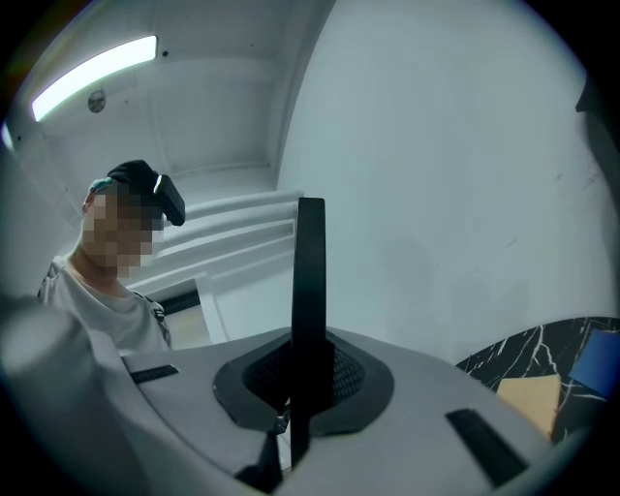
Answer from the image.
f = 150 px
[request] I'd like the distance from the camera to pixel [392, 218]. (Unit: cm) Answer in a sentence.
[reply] The distance from the camera to pixel [392, 218] is 61.4 centimeters.
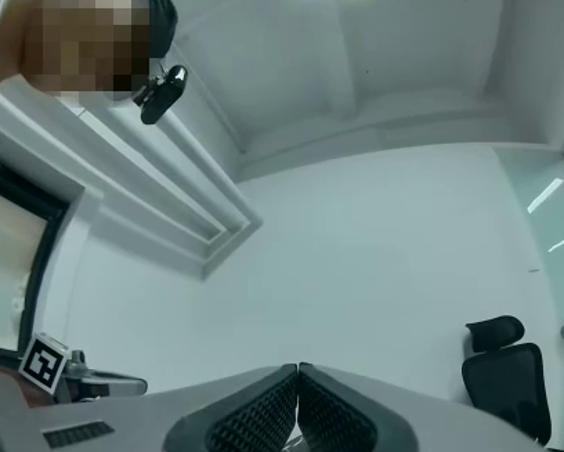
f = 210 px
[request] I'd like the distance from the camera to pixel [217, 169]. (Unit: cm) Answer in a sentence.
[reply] The distance from the camera to pixel [217, 169] is 117.5 centimeters.
